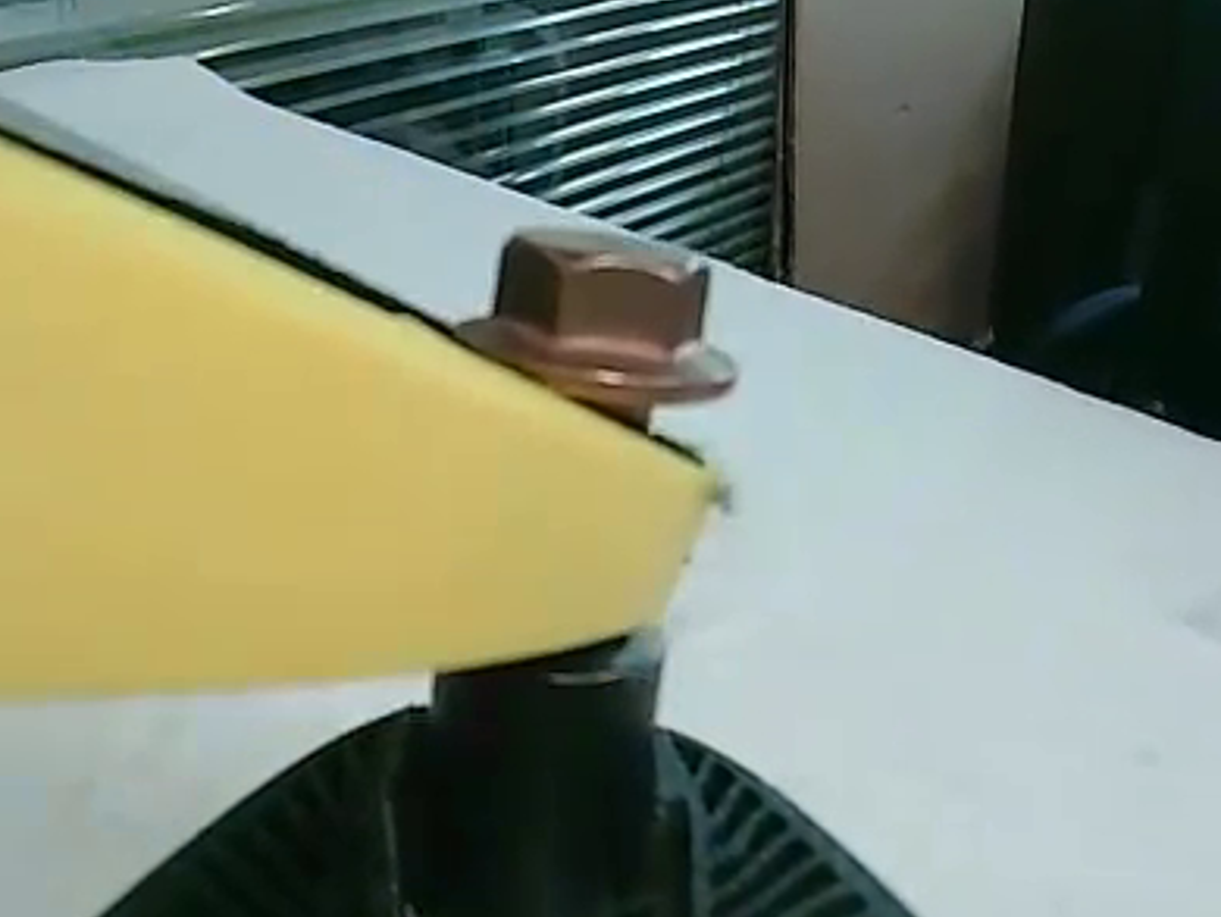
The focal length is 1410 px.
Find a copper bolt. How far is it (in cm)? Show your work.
Pixel: (599, 314)
Opposite edges: (580, 400), (639, 242)
Span in pixels = √((639 - 580)² + (400 - 242)²) = 169 px
True span ≈ 1.3 cm
Depth = focal length · true span / span in pixels = 1410 · 1.3 / 169 = 10.8 cm
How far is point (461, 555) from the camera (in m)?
0.095
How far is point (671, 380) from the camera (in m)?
0.103
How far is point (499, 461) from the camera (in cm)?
9.5
